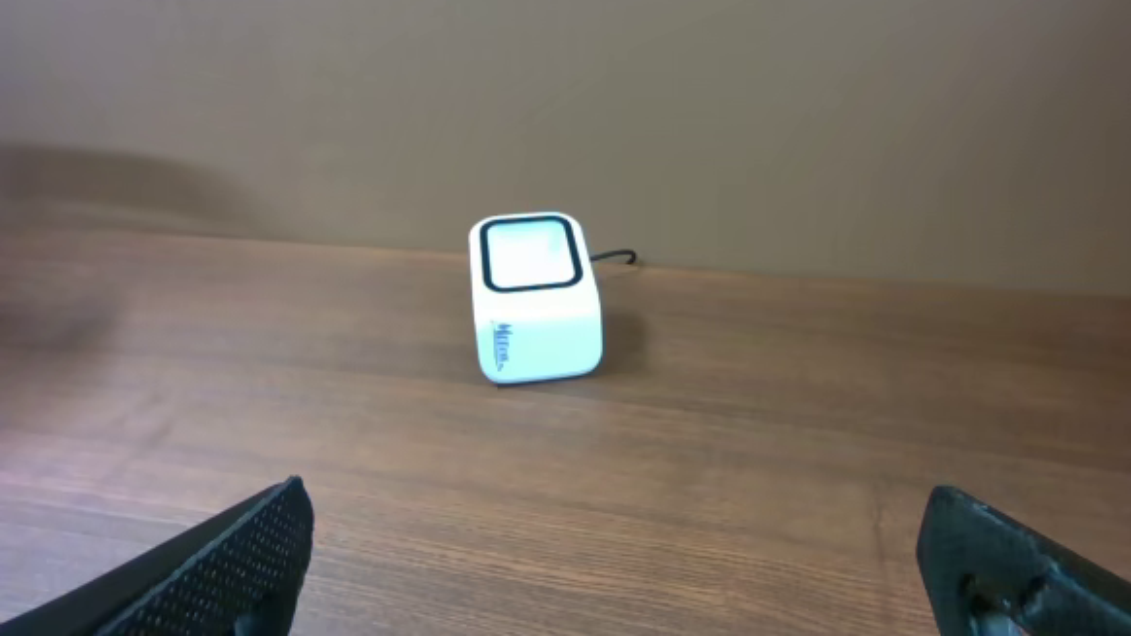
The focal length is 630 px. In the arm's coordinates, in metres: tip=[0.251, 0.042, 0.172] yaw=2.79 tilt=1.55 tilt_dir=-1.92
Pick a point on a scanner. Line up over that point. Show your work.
Scanner: at (535, 298)
Where the gripper would land: below the image
Offset right in the image ≈ -0.057 m
Offset up in the image ≈ 0.325 m
Image right, in the arm's axes = (cos(yaw), sin(yaw)) = (cos(2.79), sin(2.79)) = (-0.939, 0.344)
Image up, in the arm's axes = (-sin(yaw), cos(yaw)) = (-0.344, -0.939)
Move = offset right × image right + offset up × image up = -0.057 × (-0.939, 0.344) + 0.325 × (-0.344, -0.939) = (-0.058, -0.325) m
Goal = tip + move = (0.251, 0.042) + (-0.058, -0.325) = (0.193, -0.283) m
Length of the move = √((-0.058)² + (-0.325)²) = 0.330 m
Lined up already (within 0.02 m)? 0.330 ≥ 0.02, so no
